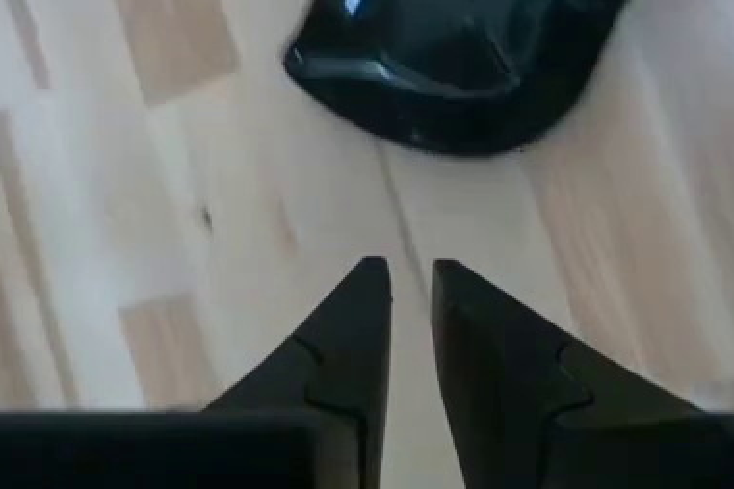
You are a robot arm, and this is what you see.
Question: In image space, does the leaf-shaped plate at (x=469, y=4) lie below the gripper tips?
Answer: no

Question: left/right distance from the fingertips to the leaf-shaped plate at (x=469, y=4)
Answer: 2.4 centimetres right

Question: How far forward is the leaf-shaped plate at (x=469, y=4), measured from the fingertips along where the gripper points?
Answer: 9.6 centimetres

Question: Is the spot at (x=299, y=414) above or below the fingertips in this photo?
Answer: below

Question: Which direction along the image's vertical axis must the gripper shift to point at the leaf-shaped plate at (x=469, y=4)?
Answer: up

